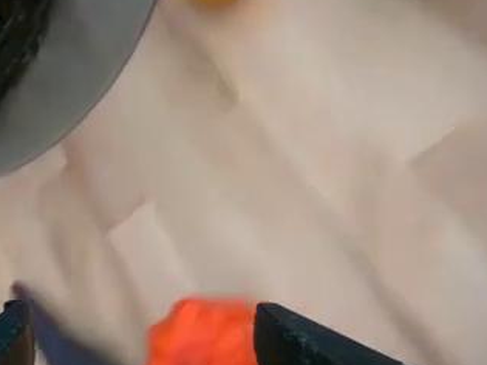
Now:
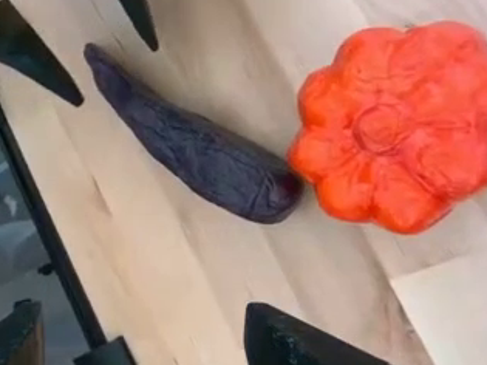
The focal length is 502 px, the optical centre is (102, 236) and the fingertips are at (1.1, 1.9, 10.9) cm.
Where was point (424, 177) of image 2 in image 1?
out of view
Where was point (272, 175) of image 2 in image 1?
out of view
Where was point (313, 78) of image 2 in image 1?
[155, 327]
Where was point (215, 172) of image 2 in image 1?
out of view
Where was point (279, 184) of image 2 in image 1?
out of view
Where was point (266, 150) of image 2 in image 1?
out of view
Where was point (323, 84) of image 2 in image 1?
[161, 331]
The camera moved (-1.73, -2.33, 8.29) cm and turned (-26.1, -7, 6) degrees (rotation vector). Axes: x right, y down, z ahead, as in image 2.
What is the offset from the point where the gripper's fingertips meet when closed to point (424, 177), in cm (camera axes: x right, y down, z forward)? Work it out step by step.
In image 1: out of view, so can't triangulate
Estimated depth ≈ 17.1 cm
Right of the camera = (x - centre x) · depth / focal length = (424 - 102) · 17.1 / 502 = 11.0 cm
Down from the camera = (y - centre y) · depth / focal length = (177 - 236) · 17.1 / 502 = -2.0 cm
Offset = (right, down, depth) - fingertips = (11.0, -2.0, 17.1) - (1.1, 1.9, 10.9) = (9.9, -3.9, 6.2) cm
Would closing now pinch that exact spot? no
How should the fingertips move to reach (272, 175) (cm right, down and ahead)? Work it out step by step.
In image 1: out of view, so can't triangulate
Estimated depth ≈ 23.5 cm
Right of the camera = (x - centre x) · depth / focal length = (272 - 102) · 23.5 / 502 = 8.0 cm
Down from the camera = (y - centre y) · depth / focal length = (175 - 236) · 23.5 / 502 = -2.9 cm
Offset = (right, down, depth) - fingertips = (8.0, -2.9, 23.5) - (1.1, 1.9, 10.9) = (6.9, -4.8, 12.6) cm
Would closing now pinch that exact spot? no
